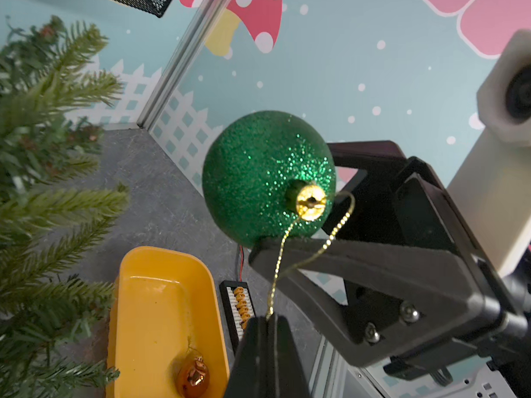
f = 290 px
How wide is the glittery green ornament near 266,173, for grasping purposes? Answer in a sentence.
To fit around the glittery green ornament near 266,173, the fingers should spread 5.2 centimeters.

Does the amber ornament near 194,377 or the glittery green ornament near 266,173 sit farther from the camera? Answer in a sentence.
Between the amber ornament near 194,377 and the glittery green ornament near 266,173, the more distant from the lens is the amber ornament.

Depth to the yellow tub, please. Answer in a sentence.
The yellow tub sits 53.0 centimeters from the camera.

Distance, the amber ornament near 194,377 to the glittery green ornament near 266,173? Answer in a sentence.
As the crow flies, the amber ornament near 194,377 to the glittery green ornament near 266,173 is 44.1 centimeters.

